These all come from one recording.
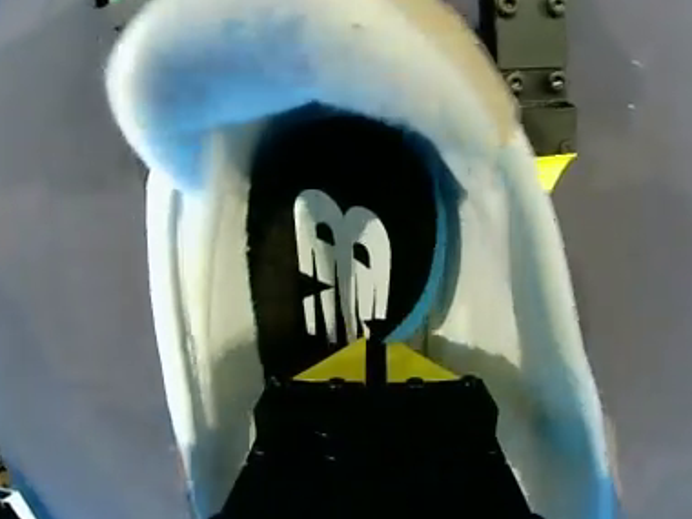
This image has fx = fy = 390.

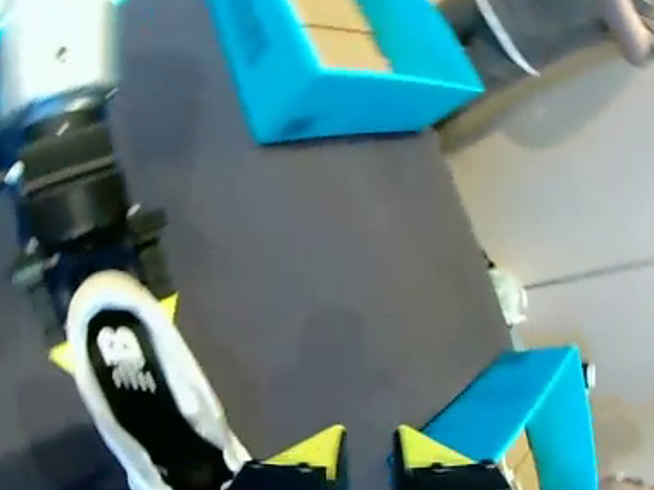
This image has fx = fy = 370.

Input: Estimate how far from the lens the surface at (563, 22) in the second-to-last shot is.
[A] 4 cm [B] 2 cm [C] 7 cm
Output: C
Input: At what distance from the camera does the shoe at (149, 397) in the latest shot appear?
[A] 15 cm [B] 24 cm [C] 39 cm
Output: B
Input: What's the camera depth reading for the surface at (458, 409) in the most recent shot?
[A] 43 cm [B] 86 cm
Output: A
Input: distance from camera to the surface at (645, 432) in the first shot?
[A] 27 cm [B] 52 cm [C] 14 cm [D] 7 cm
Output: C
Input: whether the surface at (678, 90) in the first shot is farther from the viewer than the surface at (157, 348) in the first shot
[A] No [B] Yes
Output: A
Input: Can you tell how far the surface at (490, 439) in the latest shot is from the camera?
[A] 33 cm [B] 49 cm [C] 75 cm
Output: A
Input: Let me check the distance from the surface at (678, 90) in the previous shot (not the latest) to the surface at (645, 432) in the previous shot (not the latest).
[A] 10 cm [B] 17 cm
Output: B
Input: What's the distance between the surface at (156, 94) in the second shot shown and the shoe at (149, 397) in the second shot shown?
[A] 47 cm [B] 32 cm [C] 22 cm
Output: B
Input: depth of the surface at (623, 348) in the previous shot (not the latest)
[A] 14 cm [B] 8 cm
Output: A
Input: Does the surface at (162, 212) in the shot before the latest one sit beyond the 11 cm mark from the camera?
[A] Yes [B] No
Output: B
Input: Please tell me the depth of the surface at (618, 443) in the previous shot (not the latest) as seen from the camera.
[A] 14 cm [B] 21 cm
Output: A
